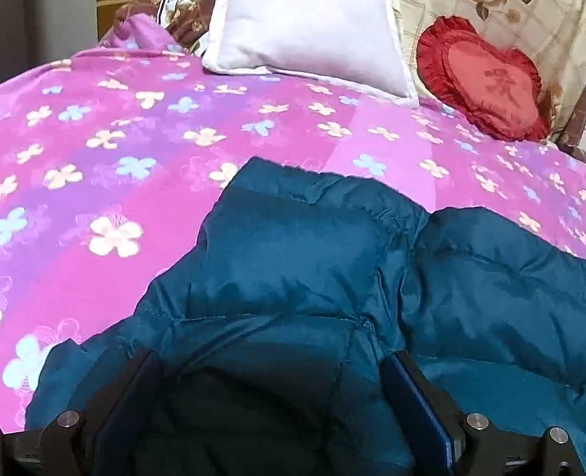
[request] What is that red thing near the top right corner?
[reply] It is a red cushion with a ruffled edge.
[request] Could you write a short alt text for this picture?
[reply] A dark teal puffer jacket lies on a pink flowered bedspread, with pillows behind it.
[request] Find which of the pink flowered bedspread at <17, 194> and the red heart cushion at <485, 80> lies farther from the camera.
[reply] the red heart cushion
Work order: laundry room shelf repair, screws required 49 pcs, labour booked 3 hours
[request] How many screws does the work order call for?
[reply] 49 pcs
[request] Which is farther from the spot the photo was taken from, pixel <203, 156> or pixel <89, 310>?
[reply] pixel <203, 156>
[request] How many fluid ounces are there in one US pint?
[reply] There are 16 US fluid ounces in one US pint.
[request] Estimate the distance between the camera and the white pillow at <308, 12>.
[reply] about 500 mm
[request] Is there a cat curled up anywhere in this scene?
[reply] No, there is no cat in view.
